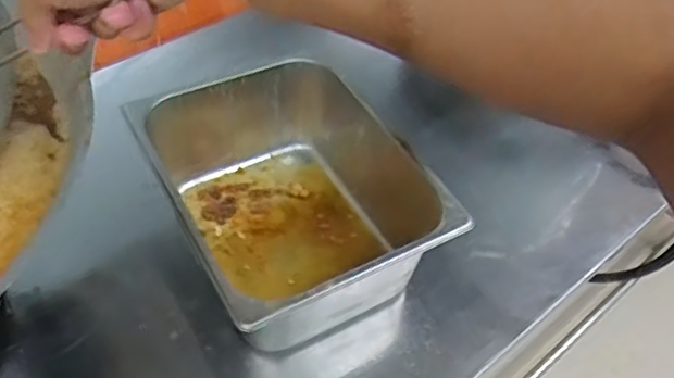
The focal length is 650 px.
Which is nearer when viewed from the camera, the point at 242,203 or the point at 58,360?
the point at 58,360

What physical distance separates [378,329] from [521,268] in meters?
0.215

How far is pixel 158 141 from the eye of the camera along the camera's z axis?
2.631 ft

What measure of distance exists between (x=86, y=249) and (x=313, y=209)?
274 mm

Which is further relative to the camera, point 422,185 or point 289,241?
point 289,241

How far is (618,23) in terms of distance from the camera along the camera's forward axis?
0.240 metres

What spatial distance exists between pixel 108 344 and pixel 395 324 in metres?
0.328

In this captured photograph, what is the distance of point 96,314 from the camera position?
0.739 meters

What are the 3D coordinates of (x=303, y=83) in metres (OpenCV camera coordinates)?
(-0.042, -0.135, 0.827)

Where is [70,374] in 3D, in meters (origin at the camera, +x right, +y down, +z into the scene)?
(-0.298, 0.207, 0.722)

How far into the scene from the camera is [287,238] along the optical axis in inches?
30.92

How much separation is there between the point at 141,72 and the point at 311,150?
0.972 ft

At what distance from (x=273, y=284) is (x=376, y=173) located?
7.00 inches

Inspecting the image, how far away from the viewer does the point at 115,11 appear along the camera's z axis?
319mm

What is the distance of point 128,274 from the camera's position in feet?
2.469

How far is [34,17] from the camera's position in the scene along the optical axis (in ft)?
1.103

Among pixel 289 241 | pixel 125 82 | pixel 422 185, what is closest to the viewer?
pixel 422 185

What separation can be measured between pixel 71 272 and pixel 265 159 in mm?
288

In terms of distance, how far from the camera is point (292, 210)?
32.65 inches

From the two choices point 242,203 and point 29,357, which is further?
point 242,203

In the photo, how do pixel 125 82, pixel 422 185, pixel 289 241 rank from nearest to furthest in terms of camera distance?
1. pixel 422 185
2. pixel 289 241
3. pixel 125 82

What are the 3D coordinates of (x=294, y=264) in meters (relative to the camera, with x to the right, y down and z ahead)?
(-0.050, 0.089, 0.758)

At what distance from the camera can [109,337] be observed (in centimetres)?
73.9
